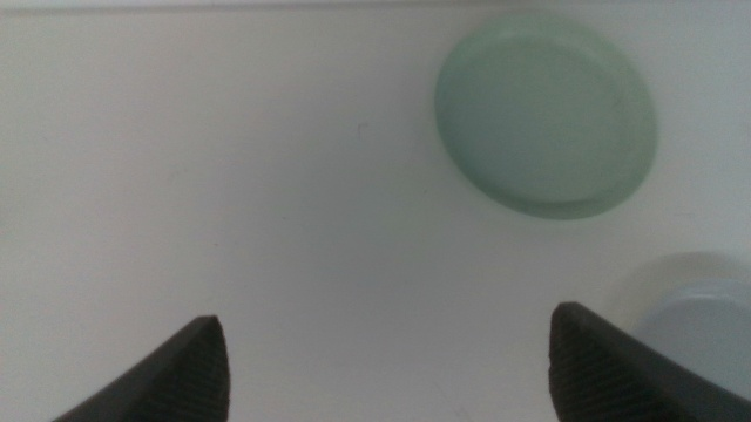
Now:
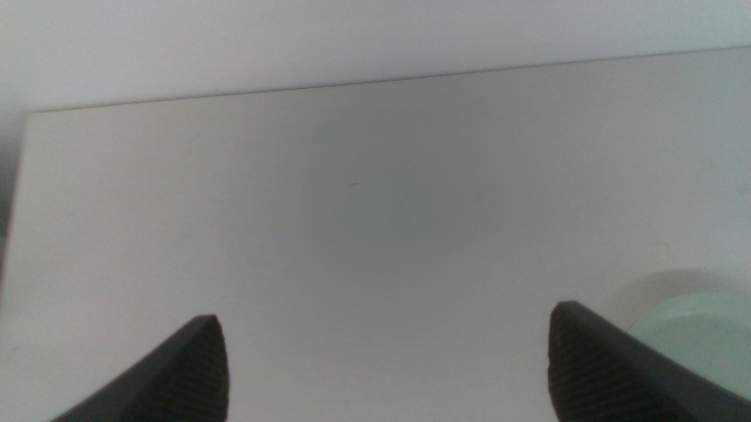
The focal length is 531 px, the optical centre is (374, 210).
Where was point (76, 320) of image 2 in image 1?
[60, 258]
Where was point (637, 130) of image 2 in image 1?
[688, 82]
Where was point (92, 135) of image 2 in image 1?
[72, 40]
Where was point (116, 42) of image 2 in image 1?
out of view
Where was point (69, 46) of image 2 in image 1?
out of view
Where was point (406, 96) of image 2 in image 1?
[436, 20]
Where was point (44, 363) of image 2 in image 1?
[25, 304]
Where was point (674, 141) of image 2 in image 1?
[725, 98]
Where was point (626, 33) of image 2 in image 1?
out of view
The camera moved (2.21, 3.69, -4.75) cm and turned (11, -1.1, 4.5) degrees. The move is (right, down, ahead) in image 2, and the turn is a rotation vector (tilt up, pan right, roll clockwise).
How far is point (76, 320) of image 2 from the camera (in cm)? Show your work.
In image 1: (60, 258)
Lens distortion: small
Without the rotation = (60, 258) rotated by (-11, 1.1, -4.5) degrees = (70, 388)
Shift in y = 388 - 320 = 68 px
Pixels from centre = 388 - 210 = 178 px
Depth = (focal length * move down - pixels from centre * move ahead) / shift = (531 * 3.69 - 178 * (-4.75)) / 68 = (1959.39 - (-845.5)) / 68 = 2804.89 / 68 = 41.2 cm
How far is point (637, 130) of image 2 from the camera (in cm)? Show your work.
In image 1: (688, 82)
Lens distortion: small
Without the rotation = (688, 82) rotated by (-11, 1.1, -4.5) degrees = (685, 162)
Shift in x = 685 - 637 = 48 px
Pixels from centre = 685 - 374 = 311 px
Depth = (focal length * move right - pixels from centre * move ahead) / shift = (531 * 2.21 - 311 * (-4.75)) / 48 = (1173.51 - (-1477.25)) / 48 = 2650.76 / 48 = 55.2 cm
